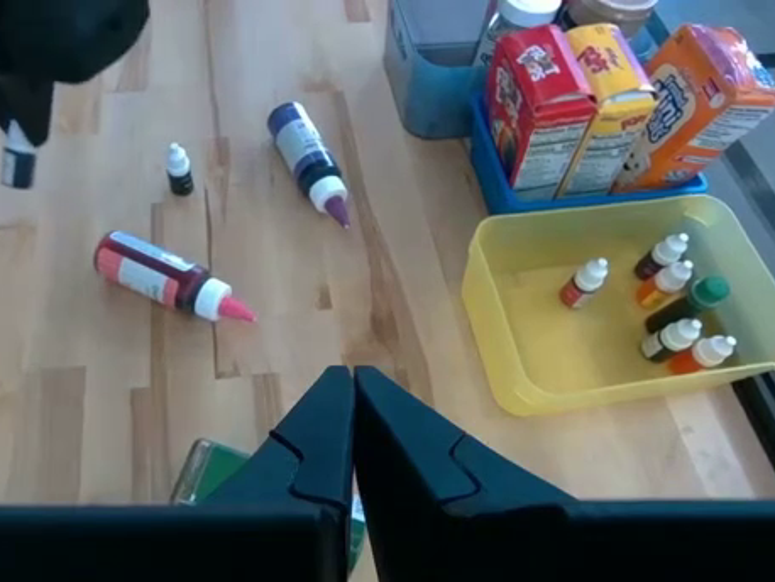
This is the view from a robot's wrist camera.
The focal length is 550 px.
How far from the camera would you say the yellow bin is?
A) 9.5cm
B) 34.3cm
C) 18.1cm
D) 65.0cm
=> B
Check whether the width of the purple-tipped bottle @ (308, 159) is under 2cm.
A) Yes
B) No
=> B
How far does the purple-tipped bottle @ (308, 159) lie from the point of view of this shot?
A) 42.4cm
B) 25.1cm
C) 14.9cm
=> A
